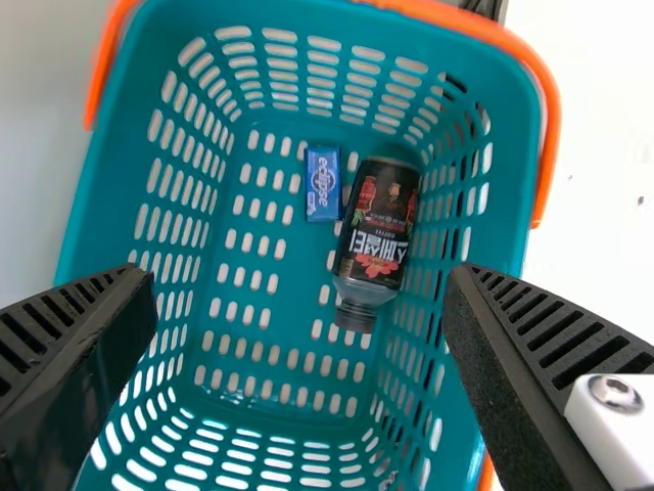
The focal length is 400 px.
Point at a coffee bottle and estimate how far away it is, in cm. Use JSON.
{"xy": [380, 219], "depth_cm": 36.1}
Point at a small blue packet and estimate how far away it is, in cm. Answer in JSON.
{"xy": [324, 184], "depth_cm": 40.1}
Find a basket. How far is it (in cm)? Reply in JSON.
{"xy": [281, 15], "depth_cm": 27.3}
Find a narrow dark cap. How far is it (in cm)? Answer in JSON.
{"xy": [357, 316], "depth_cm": 37.1}
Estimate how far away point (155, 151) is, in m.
0.276
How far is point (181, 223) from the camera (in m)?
0.340
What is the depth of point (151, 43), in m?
0.240
